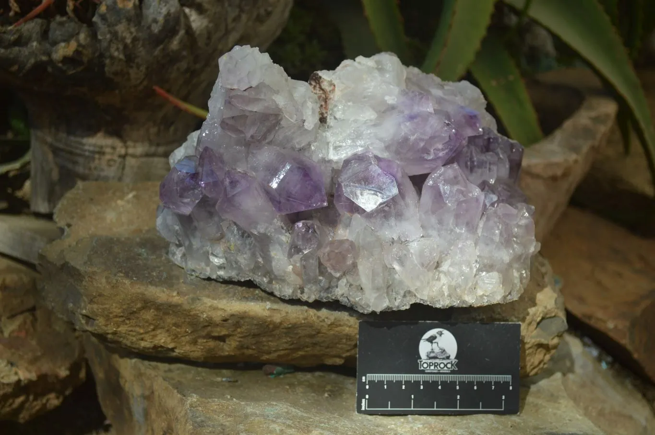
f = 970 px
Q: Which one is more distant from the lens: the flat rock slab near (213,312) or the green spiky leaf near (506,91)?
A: The green spiky leaf
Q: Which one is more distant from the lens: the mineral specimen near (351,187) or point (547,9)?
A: Point (547,9)
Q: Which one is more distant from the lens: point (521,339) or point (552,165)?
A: Point (552,165)
